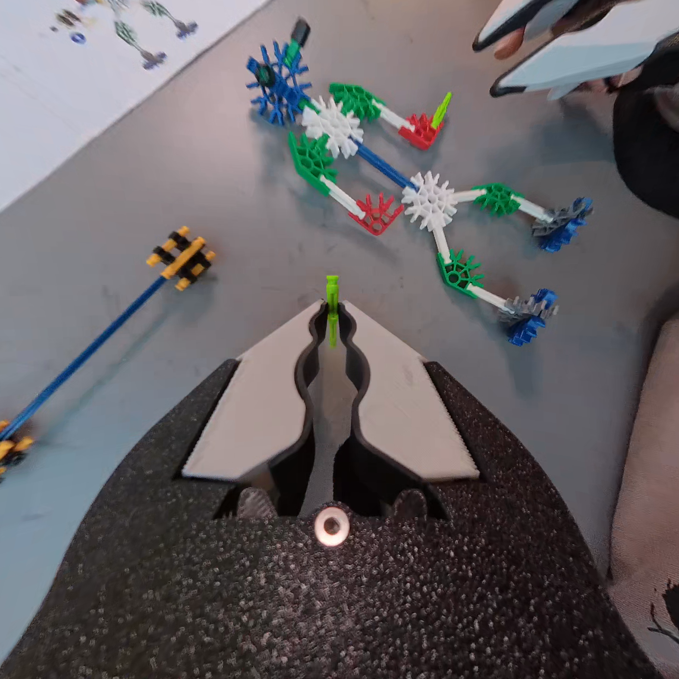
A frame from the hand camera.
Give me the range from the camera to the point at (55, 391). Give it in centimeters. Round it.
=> roughly 14 cm
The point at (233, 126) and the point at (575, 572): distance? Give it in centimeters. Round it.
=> roughly 23 cm
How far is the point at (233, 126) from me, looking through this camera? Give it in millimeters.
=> roughly 179 mm
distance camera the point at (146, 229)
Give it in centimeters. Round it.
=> roughly 16 cm
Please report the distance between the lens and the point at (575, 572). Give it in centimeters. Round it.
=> roughly 5 cm
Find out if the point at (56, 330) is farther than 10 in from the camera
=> no
